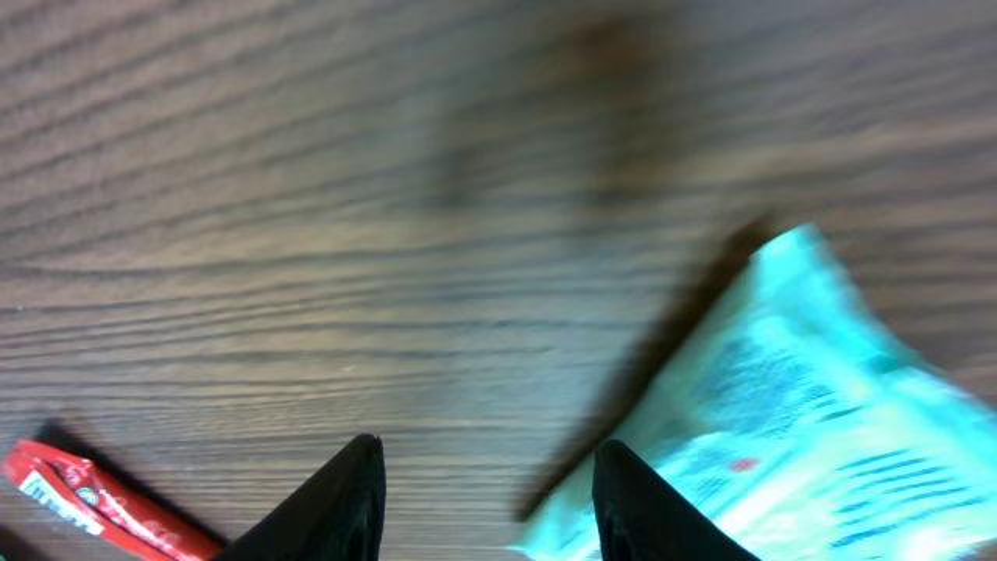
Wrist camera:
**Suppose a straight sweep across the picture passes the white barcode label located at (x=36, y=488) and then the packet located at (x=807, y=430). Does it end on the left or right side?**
right

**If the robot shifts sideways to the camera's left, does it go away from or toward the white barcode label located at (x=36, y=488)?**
toward

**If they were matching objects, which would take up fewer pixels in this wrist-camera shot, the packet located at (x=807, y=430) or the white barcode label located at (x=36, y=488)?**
the white barcode label

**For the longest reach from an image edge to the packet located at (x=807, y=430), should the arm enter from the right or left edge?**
left

